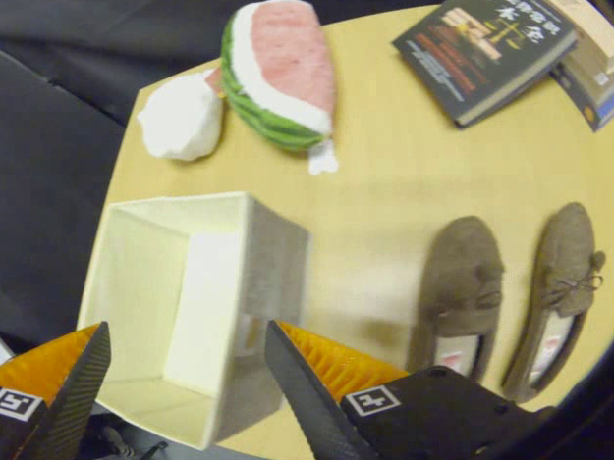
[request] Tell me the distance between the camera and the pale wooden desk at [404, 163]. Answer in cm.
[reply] Approximately 38.6 cm
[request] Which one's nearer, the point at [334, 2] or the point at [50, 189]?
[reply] The point at [334, 2]
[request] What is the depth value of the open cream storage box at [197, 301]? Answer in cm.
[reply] Approximately 40.9 cm
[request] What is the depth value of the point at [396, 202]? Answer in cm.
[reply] Approximately 37.7 cm
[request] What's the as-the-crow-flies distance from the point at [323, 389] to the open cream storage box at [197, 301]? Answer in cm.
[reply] Approximately 35.2 cm
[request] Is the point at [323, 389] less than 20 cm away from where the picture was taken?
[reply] Yes
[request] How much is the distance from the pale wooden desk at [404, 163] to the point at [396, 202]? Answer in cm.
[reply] Approximately 5.9 cm
